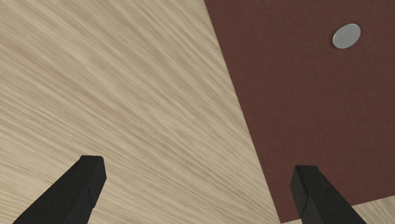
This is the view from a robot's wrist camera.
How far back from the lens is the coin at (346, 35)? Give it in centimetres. 24.0cm
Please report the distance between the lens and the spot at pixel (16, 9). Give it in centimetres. 20.6cm
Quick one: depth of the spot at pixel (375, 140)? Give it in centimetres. 33.7cm
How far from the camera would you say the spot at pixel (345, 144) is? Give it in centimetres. 33.6cm
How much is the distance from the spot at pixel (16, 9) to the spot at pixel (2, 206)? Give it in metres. 0.262m
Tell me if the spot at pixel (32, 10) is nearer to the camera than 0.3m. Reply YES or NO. YES
